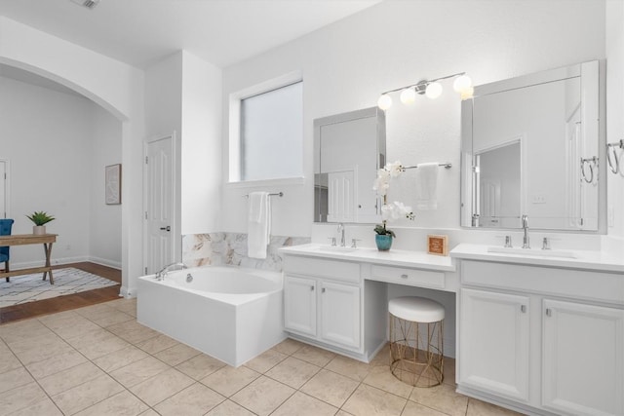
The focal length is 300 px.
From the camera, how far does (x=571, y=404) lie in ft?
4.71

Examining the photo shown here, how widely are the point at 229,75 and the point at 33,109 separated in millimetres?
4139

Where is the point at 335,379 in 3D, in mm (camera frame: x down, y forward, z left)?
(1115, 1943, -155)

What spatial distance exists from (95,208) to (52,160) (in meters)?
1.08

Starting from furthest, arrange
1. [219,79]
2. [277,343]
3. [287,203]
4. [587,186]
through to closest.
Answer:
1. [219,79]
2. [287,203]
3. [277,343]
4. [587,186]

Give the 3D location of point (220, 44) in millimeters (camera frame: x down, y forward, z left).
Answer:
(-1769, 3229, 984)

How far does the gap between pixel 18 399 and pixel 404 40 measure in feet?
11.7

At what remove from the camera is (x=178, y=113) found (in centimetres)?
338

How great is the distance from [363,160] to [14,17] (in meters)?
3.51

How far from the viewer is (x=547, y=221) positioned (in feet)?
6.22

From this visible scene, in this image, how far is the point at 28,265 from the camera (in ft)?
16.9

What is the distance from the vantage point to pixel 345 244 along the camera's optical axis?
2680 millimetres

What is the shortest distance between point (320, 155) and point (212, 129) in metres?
1.59

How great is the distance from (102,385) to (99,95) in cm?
312

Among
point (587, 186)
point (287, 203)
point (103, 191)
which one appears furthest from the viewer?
point (103, 191)

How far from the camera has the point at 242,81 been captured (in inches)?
141

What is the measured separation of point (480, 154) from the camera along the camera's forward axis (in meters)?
2.13

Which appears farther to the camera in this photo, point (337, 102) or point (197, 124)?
point (197, 124)

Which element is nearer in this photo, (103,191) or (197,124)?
(197,124)

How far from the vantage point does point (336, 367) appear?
2088 millimetres

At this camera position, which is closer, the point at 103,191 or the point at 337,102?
the point at 337,102

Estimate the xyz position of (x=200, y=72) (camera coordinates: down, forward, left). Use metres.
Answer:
(-1.60, 3.54, 1.32)

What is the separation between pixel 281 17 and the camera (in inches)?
108
